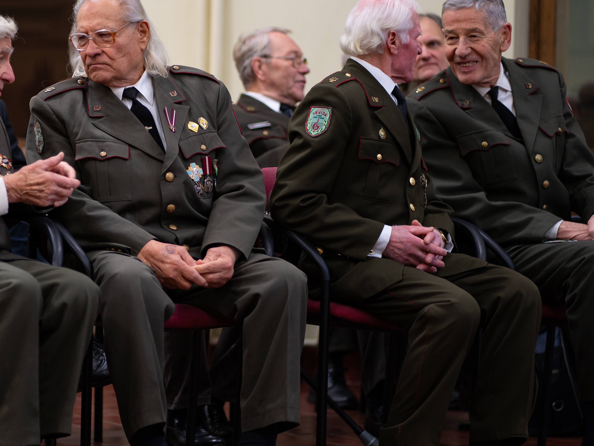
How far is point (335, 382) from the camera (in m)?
9.12
